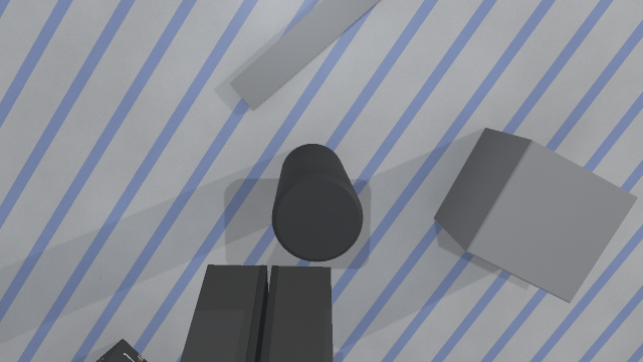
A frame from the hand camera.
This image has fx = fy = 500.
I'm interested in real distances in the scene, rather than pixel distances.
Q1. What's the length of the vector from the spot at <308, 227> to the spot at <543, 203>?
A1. 8.5 centimetres

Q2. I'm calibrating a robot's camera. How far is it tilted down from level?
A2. 78 degrees

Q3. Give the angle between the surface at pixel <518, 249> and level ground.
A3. 0 degrees

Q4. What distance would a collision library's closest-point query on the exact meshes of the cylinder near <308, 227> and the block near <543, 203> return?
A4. 4.3 centimetres

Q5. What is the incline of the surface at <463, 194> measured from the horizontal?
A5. 90 degrees

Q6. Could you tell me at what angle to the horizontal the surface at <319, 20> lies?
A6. 0 degrees

